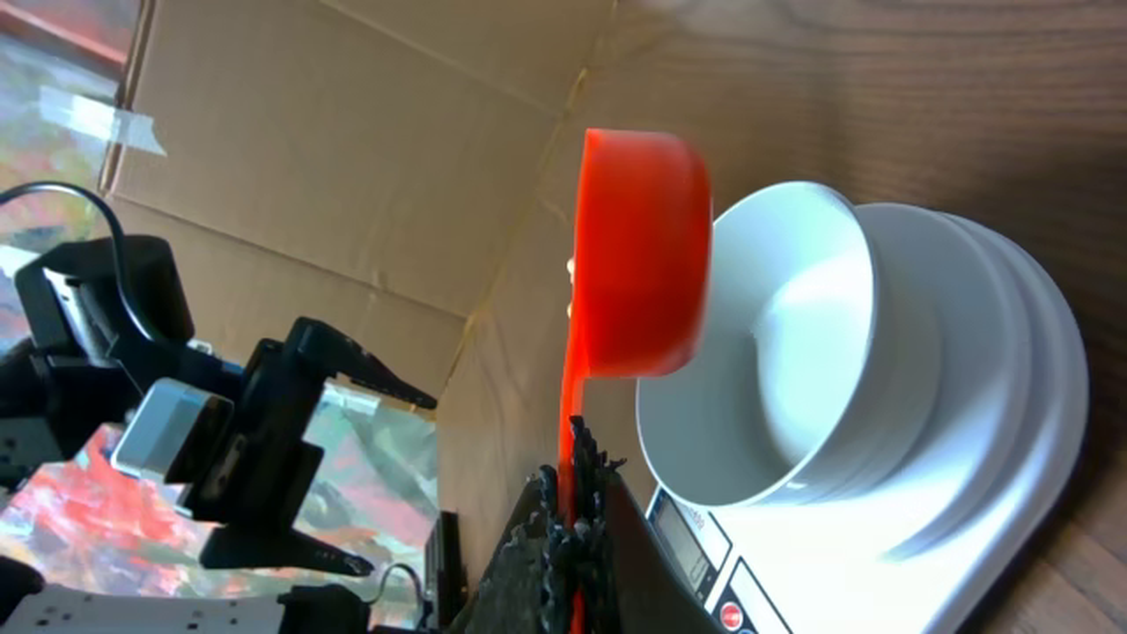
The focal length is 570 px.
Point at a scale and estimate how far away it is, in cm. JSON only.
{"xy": [877, 562], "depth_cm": 19.0}
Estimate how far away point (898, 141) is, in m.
0.276
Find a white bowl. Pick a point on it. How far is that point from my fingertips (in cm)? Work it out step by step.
Where the fingertips would meet: pixel (556, 524), depth ≈ 9.5 cm
White bowl: pixel (780, 423), depth ≈ 22.8 cm
Forward = object depth - fingertip depth = 22.8 - 9.5 = 13.3 cm
Right of the fingertips ≈ 9.0 cm
Down from the fingertips ≈ 0.9 cm
Straight-line distance = √(forward² + right² + down²) = √(13.3² + 9.0² + 0.9²) = 16.1 cm
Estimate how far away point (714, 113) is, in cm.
46.5
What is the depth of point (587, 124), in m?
0.796
